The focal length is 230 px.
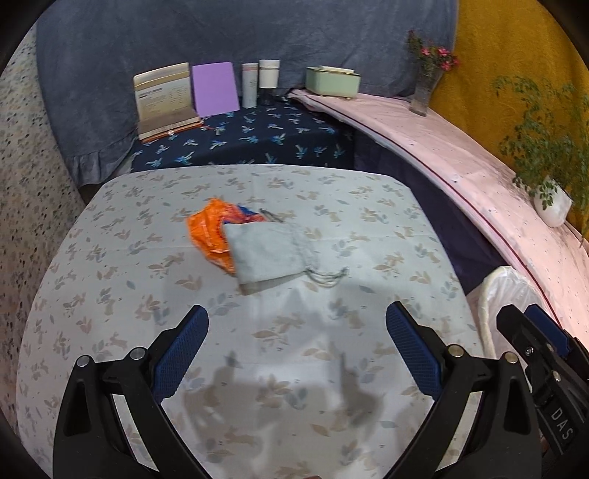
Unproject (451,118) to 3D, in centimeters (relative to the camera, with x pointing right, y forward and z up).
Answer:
(80.3, 83.6, 62.1)

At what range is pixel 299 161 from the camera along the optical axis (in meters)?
0.69

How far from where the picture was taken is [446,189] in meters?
0.40

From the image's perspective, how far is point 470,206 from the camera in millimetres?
360

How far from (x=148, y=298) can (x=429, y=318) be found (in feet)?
1.08

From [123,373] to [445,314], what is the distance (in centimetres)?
30.6

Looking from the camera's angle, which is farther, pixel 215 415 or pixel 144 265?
pixel 144 265

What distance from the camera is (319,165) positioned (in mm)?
749

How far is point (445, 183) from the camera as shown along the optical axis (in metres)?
0.40

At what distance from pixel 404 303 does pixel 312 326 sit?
0.374ft

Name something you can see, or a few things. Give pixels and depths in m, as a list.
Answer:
- purple card (215, 88): 0.669 m
- leaf-print tablecloth (147, 287): 0.224 m
- calendar stand (165, 98): 0.591 m
- grey drawstring pouch (266, 252): 0.234 m
- green box (333, 81): 0.686 m
- orange crumpled wrapper (207, 231): 0.272 m

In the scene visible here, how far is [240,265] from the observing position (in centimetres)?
22.0

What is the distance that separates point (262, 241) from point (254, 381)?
142 mm

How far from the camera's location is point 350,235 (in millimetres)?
304

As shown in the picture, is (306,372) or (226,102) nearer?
(306,372)

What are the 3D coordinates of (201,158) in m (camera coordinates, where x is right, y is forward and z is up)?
(-0.231, 0.503, 0.198)

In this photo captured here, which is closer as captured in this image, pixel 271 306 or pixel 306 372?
pixel 306 372

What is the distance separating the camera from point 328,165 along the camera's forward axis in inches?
30.05
